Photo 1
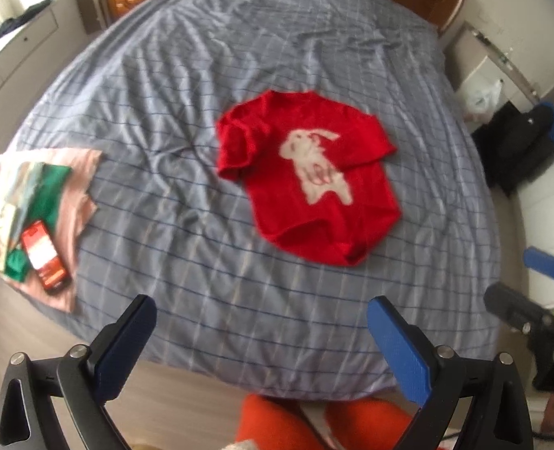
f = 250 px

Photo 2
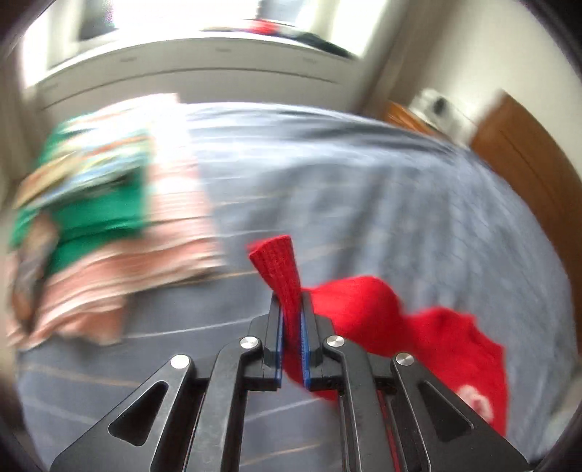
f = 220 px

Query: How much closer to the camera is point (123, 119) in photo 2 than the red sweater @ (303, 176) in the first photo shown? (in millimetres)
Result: 230 millimetres.
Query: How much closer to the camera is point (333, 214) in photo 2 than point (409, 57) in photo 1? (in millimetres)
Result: 551 millimetres.
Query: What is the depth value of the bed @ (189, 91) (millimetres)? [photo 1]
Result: Approx. 537 millimetres.
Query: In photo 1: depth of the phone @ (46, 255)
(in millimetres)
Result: Approx. 334 millimetres.
